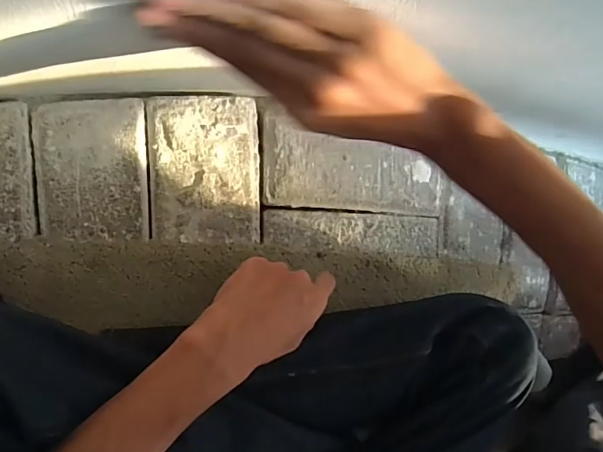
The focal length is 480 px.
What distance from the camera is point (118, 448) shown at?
279 millimetres

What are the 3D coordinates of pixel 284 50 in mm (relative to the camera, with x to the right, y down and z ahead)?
(-3, -89, 236)

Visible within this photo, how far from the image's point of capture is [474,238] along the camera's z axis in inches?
22.37

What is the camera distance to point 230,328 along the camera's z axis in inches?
13.08

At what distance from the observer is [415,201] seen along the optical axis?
0.529 m

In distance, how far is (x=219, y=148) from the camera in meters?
0.451

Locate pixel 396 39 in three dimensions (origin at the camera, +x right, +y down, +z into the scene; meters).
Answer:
(0.056, -0.097, 0.237)

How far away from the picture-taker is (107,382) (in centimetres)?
32.1

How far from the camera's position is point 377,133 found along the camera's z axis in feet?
0.884

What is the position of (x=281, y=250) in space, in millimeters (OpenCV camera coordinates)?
(-21, 24, 483)

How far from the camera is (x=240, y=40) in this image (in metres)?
0.236

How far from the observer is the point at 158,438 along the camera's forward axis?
295mm
